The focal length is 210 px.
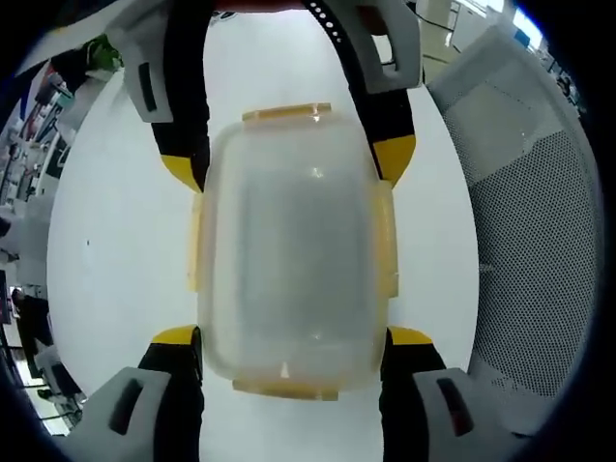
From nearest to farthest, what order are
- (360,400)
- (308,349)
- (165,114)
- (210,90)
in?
(165,114) < (308,349) < (360,400) < (210,90)

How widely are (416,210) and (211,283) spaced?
7.27 inches

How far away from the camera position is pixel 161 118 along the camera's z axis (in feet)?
0.213

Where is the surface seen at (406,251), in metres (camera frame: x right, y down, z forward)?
(0.088, 0.018, 0.168)

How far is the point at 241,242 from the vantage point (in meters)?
0.139

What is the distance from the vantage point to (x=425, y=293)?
0.521ft

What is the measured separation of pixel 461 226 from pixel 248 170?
20.6 centimetres

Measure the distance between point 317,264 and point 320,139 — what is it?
91 mm

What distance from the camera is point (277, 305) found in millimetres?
131

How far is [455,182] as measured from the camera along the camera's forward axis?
17.4 centimetres

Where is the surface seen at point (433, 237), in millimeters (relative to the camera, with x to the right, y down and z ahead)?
(119, 6, 167)

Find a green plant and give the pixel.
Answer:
(100, 53)

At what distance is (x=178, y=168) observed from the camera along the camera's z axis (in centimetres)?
9.7

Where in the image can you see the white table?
(114,249)

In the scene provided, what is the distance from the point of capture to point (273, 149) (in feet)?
0.475

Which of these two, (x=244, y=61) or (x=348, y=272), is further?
(x=244, y=61)

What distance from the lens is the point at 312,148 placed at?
0.469 feet

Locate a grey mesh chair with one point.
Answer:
(525, 242)

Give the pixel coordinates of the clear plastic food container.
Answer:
(288,249)

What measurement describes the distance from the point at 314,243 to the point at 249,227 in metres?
0.047

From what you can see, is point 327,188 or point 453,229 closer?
point 327,188
